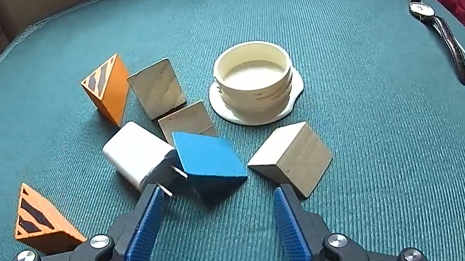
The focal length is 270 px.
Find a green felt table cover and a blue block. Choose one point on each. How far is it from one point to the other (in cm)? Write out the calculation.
Green felt table cover: pixel (438, 167), depth ≈ 11.1 cm
Blue block: pixel (210, 163), depth ≈ 13.2 cm
Difference across the image ≈ 12.8 cm
Depth difference = 13.2 − 11.1 = 2.1 cm
Total distance = √(difference across the image² + depth difference²) = √(12.8² + 2.1²) = 13.0 cm
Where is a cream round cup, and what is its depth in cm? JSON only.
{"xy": [253, 73], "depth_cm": 17.4}
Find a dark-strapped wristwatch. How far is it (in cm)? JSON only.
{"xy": [418, 9], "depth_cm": 19.7}
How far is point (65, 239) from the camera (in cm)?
11.3
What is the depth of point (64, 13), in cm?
44.1
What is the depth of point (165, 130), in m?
0.16
